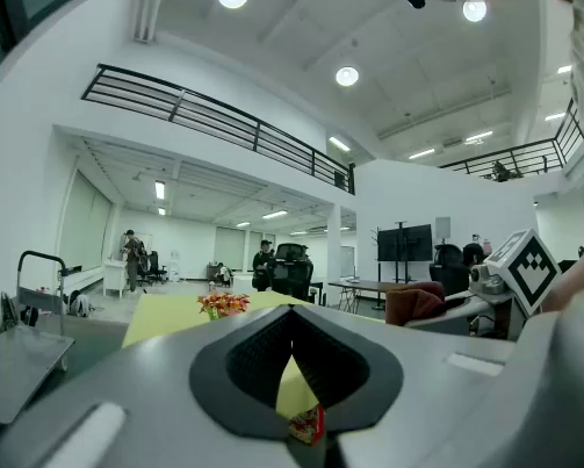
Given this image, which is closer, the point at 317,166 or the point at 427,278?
the point at 427,278

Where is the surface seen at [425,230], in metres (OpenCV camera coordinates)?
(2.641, -0.031, 3.003)

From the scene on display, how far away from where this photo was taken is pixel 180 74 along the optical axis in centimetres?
212.1

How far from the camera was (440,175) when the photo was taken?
3062 mm

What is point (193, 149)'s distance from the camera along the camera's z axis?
7.175 ft

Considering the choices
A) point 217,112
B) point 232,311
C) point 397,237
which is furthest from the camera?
point 397,237

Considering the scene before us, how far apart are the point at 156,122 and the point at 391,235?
4.703 meters

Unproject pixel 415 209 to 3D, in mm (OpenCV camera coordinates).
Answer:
(2763, -510, 3455)

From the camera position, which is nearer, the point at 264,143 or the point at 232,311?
the point at 232,311

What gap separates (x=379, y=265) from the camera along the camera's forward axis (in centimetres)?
364.7

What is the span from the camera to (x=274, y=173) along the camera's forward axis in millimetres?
3058

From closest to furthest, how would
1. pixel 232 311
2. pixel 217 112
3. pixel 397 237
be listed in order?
pixel 232 311 → pixel 217 112 → pixel 397 237

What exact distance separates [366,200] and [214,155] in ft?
12.452

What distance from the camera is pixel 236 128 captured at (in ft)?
8.990

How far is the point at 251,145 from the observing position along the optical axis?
3.037 metres

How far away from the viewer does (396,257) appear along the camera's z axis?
3.380m

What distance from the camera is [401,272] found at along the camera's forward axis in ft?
10.843

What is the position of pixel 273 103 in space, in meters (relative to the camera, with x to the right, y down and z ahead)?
(-0.438, -3.075, 3.517)

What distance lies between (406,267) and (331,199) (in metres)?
2.223

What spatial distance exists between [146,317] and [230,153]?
2562 mm

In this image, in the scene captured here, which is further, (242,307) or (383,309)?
(383,309)

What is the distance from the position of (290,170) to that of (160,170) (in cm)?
266.5

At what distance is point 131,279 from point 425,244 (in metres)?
7.170
